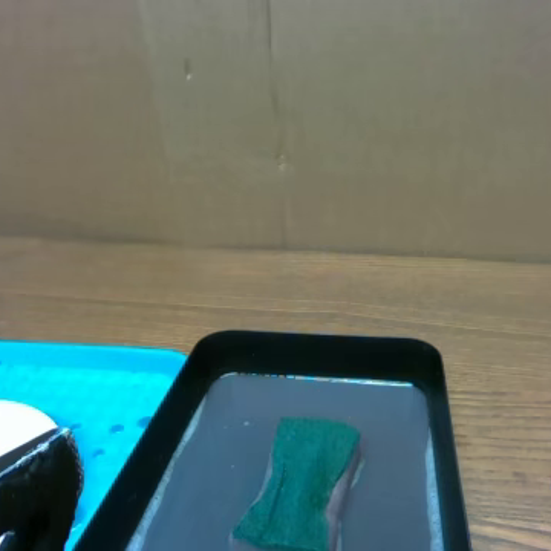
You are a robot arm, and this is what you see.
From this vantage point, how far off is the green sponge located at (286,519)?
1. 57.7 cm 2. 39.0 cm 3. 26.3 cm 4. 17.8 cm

3. 26.3 cm

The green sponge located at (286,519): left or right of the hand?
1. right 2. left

2. left

